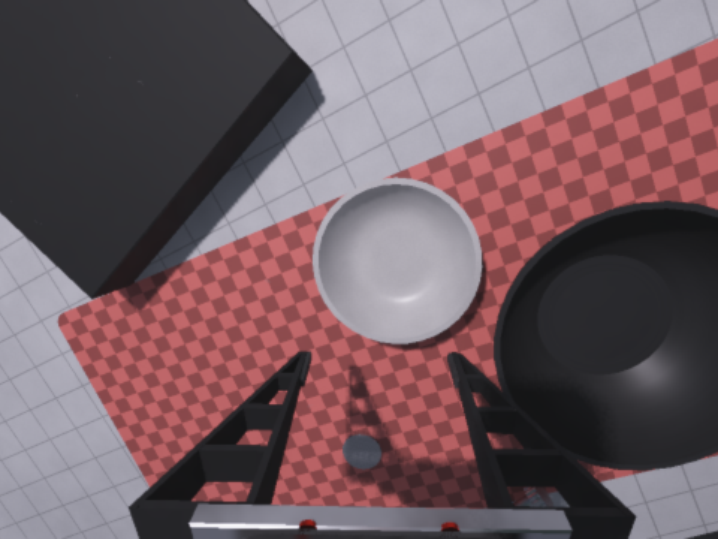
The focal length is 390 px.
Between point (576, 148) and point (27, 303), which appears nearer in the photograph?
point (576, 148)

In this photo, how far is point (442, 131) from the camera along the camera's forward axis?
7.89 inches

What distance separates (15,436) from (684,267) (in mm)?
441

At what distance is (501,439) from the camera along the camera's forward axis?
234 millimetres

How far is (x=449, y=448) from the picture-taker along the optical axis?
24.1 cm

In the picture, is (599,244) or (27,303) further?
(27,303)

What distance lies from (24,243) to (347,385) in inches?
8.82

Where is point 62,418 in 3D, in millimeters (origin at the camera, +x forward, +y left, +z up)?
(284, 209, -105)

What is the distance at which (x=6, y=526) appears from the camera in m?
0.318

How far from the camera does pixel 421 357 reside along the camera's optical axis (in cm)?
23.0

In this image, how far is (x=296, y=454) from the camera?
25.9 centimetres

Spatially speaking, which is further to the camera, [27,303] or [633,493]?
[27,303]

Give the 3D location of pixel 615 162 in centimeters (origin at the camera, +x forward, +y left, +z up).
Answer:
(19.0, -12.8, 5.3)

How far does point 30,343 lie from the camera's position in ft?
0.896

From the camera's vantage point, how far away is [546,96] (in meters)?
0.189

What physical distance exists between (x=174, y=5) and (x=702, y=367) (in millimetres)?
303

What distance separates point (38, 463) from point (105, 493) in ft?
0.181
